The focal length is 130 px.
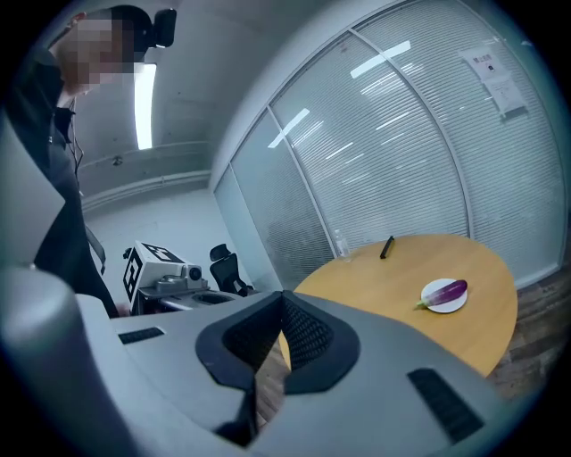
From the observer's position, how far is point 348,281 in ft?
2.045

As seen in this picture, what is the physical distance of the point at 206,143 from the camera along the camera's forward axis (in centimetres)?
216.3

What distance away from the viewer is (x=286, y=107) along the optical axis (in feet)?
3.443

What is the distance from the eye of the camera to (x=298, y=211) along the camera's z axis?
1.347 meters

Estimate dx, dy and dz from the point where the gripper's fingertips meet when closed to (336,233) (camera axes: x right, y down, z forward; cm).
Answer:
(34.3, -1.2, 73.7)

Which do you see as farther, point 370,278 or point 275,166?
point 275,166

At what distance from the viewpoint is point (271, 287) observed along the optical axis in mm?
2176

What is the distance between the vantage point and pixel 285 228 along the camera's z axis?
5.072 ft

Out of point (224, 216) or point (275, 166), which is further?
point (224, 216)

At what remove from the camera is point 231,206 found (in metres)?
2.261

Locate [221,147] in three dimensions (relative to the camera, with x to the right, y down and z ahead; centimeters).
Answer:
(-104.9, -131.7, 193.7)

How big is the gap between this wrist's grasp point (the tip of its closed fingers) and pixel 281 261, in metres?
1.720

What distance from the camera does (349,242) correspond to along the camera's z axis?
1.083 meters

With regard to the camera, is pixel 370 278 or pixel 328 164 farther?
pixel 328 164

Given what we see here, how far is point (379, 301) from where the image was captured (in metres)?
0.403

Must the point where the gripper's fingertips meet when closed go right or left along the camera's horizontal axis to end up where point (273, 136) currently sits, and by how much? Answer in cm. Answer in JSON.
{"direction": "left", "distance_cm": 11.4}

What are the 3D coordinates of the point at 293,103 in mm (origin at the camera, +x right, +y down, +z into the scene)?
(83, -1146, 989)

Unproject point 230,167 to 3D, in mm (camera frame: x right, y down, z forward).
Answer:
(-849, -934, 1931)

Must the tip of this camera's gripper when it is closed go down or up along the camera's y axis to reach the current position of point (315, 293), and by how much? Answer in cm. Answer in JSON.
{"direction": "down", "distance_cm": 29.3}

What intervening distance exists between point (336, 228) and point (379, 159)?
24.78 inches

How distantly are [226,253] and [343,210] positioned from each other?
1579mm

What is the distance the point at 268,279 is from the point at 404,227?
196.2cm

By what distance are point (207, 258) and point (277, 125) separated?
2508mm

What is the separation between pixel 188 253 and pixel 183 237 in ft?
1.037

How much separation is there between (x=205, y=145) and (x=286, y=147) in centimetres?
207.1

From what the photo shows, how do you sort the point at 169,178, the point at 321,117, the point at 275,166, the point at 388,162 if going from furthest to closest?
the point at 169,178 → the point at 275,166 → the point at 321,117 → the point at 388,162

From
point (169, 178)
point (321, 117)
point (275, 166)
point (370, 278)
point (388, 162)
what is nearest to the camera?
point (370, 278)
